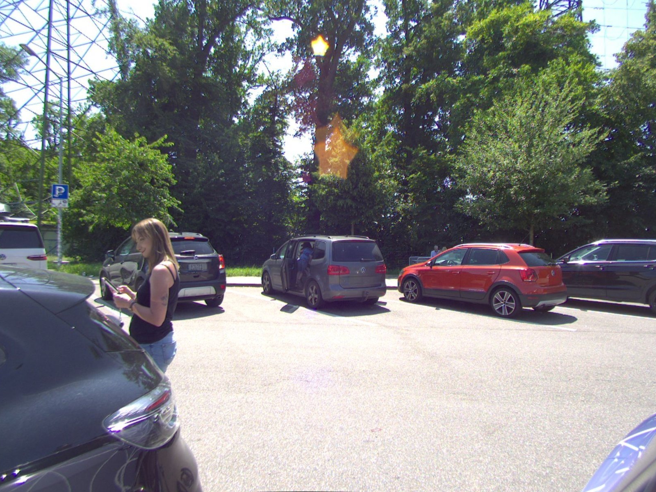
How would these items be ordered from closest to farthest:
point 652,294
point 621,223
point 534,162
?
point 652,294
point 534,162
point 621,223

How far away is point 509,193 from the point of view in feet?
59.2

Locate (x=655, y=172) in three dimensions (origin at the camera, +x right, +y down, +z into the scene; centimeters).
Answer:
(1499, -326, 1951)

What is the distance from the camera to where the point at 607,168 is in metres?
21.3

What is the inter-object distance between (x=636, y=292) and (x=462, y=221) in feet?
49.3

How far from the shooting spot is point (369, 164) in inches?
701

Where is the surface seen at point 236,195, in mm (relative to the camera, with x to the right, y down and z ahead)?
(-6050, -3198, 26558)

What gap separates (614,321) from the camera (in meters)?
8.11

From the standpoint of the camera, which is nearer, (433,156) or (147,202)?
(147,202)

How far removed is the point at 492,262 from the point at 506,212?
10786 mm

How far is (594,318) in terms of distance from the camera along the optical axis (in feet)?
27.7

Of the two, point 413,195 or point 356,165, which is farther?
point 413,195

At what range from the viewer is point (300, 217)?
93.0ft

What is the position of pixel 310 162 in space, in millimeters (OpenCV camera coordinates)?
(-1232, -5733, 28852)

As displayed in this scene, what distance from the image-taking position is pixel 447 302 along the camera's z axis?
33.6 feet

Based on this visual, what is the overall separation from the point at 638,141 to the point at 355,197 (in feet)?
52.2

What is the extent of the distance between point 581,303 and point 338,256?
6271 mm

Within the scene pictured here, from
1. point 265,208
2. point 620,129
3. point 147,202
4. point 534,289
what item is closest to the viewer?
point 534,289

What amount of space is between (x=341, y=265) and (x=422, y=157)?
18464 millimetres

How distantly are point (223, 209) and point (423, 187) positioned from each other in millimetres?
13112

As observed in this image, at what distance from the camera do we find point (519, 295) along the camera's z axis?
8.26m

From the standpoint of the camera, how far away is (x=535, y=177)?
1709cm

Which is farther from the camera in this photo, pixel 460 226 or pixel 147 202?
pixel 460 226
